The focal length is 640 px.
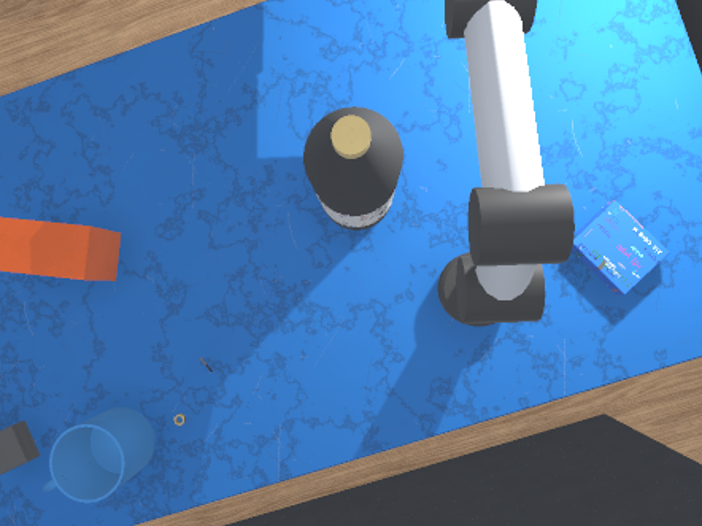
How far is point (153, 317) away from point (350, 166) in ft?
1.33

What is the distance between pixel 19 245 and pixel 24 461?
10.66 inches

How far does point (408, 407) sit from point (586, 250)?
0.919ft

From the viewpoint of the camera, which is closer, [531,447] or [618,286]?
[618,286]

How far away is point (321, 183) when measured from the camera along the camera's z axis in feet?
1.81

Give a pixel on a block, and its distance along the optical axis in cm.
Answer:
(56,250), 70.8 cm

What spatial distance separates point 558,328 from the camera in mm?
784

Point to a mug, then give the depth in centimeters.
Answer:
(97, 456), 78.7 centimeters

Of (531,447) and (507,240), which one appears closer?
(507,240)

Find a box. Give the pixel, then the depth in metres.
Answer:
(618, 248), 0.760 metres

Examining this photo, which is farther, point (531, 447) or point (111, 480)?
point (531, 447)

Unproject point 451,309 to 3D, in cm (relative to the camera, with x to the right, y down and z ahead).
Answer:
(11.7, 5.4, 75.3)

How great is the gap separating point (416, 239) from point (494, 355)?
0.17 meters

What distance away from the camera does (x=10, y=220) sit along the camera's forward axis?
28.00 inches

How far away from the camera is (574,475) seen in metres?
1.31

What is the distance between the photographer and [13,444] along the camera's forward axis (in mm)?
759

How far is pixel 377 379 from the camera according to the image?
78.6 centimetres

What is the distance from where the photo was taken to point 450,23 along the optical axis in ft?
2.00

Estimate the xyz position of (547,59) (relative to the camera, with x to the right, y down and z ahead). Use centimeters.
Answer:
(23.8, -24.7, 79.7)

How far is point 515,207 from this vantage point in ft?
1.73
